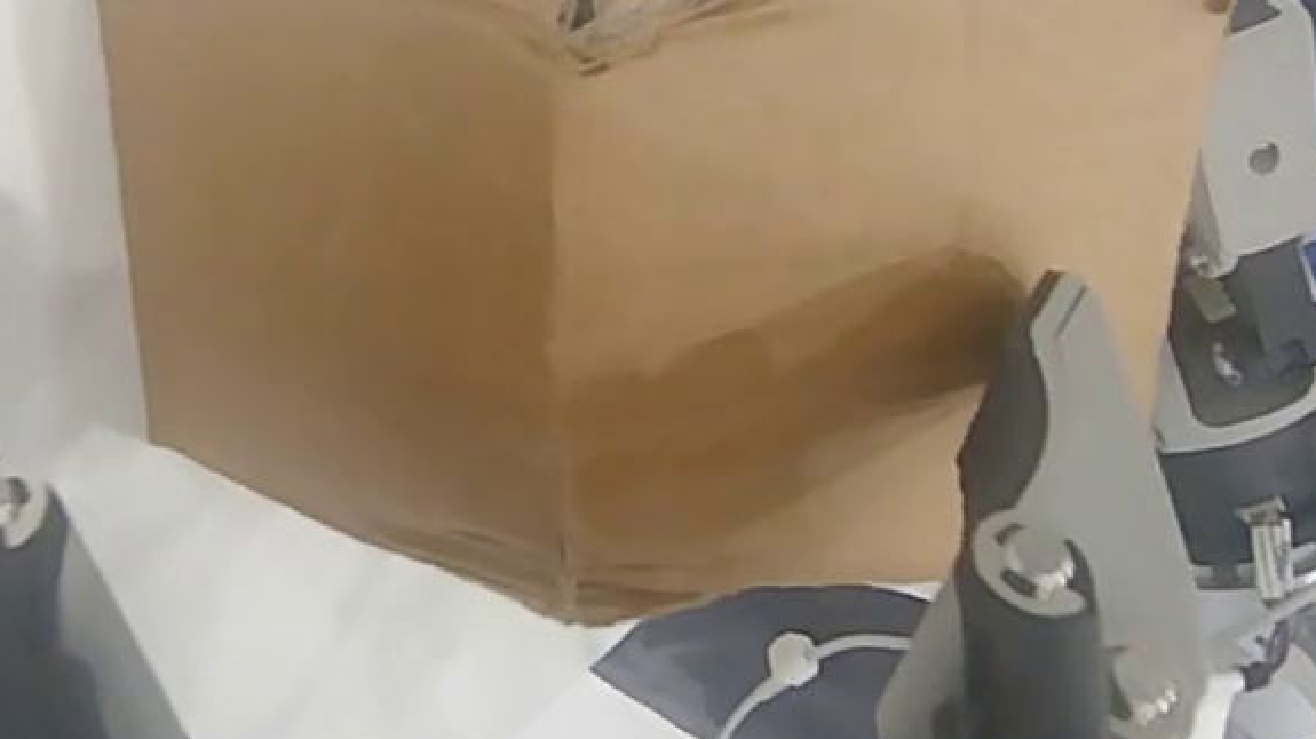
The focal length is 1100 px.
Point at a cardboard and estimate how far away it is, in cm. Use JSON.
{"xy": [584, 252], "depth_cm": 10.8}
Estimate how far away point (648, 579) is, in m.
0.123
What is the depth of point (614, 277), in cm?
11.1
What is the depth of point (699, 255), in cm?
11.4
